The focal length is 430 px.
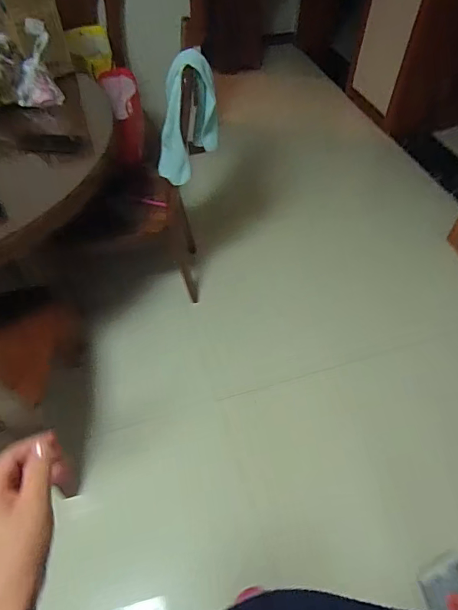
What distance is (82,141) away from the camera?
1696 millimetres

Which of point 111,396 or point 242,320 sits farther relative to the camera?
point 242,320

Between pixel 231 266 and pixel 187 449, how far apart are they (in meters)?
0.871

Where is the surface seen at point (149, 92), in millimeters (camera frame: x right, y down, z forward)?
(-419, -1111, 2247)

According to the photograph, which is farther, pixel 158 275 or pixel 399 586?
pixel 158 275

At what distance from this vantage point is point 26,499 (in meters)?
0.372

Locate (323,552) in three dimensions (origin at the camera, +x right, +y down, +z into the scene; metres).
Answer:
(0.316, 0.826, 1.431)

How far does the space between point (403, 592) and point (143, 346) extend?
128.5 centimetres

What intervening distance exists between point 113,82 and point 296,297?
4.356 ft

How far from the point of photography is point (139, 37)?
210.7 centimetres

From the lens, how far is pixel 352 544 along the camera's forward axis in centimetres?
140.0

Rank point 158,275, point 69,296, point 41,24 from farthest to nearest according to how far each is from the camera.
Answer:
point 158,275 > point 69,296 > point 41,24

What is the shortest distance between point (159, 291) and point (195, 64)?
38.50 inches

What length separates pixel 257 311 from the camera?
215.8cm

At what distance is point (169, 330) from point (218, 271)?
36.4cm

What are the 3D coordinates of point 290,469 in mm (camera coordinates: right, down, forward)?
(224, 596, 1556)

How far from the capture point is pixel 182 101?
119.6 centimetres

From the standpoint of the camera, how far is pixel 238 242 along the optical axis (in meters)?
2.153

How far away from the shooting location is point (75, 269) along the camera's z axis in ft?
5.542

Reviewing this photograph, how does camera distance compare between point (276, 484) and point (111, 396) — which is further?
point (111, 396)

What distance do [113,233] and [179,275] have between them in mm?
335

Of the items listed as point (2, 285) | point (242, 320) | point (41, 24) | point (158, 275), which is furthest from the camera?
point (242, 320)

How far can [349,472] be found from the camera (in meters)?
1.472
